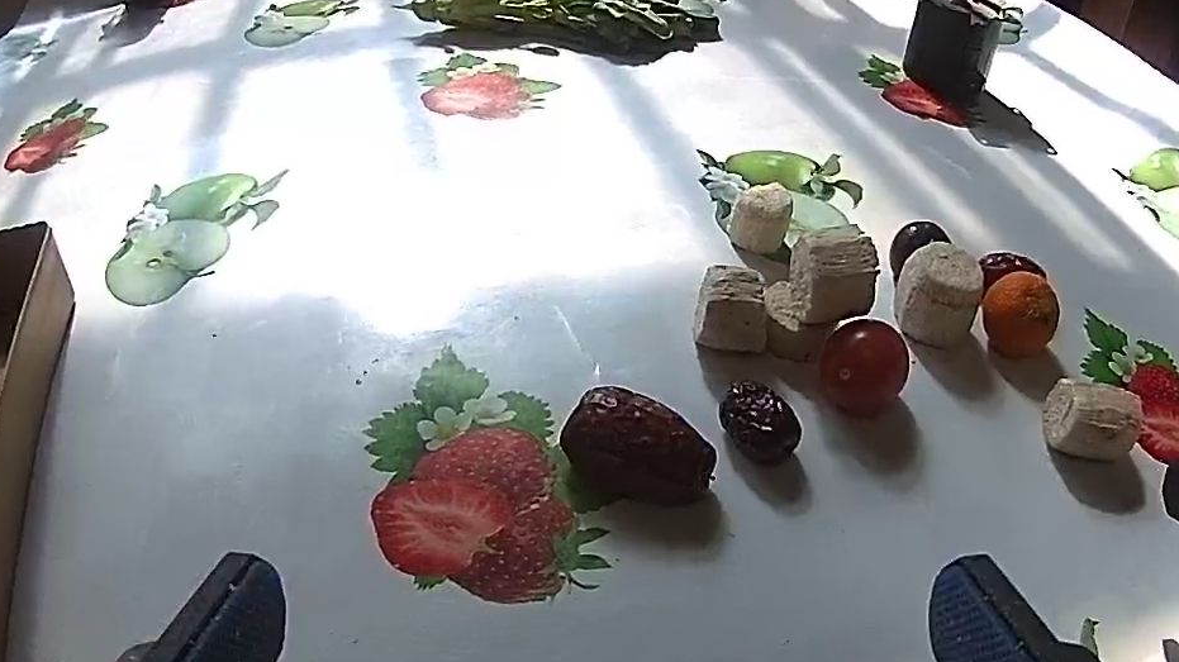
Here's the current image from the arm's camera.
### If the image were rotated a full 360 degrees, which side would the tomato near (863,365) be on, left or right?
Right.

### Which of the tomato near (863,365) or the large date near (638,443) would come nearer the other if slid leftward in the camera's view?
The tomato.

